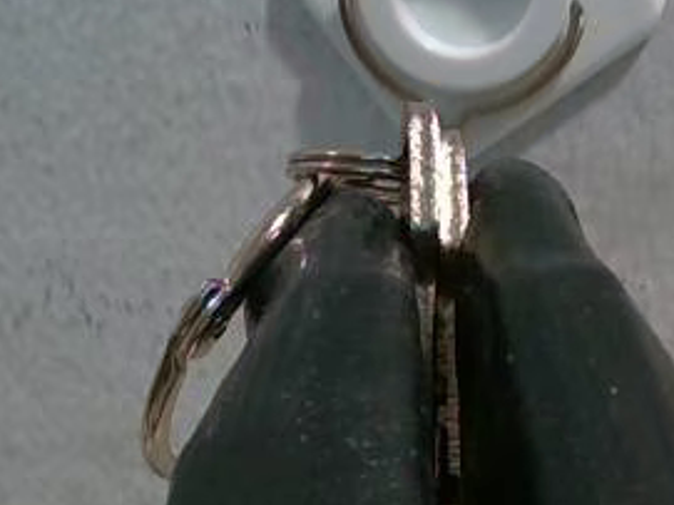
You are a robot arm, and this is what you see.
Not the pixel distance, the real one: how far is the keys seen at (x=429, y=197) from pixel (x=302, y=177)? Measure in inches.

Straight line: 1.3 inches.

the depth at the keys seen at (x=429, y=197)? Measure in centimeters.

I'd say 10.8 centimeters.

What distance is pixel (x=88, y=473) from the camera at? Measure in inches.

Depth: 7.2 inches.

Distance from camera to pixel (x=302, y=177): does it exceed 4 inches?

yes

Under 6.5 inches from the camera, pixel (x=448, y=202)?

yes

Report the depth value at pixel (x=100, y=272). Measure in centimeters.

The camera is 16.6 centimeters from pixel (x=100, y=272).

